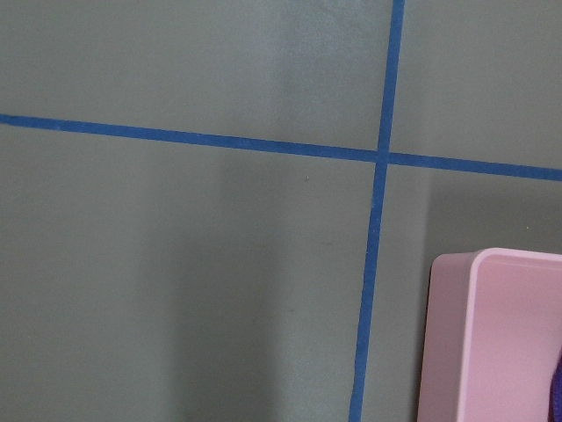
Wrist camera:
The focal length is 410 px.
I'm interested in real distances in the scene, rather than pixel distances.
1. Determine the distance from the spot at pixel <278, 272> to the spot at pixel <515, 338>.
Around 20.2 cm.
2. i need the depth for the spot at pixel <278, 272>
Around 34.9 cm.
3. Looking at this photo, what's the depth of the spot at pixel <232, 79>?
Around 35.8 cm.
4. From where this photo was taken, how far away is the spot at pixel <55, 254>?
Around 35.8 cm.
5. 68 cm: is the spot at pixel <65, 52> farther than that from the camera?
No.
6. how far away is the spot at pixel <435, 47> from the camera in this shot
Around 35.0 cm.
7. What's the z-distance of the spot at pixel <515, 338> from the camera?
Around 33.4 cm.
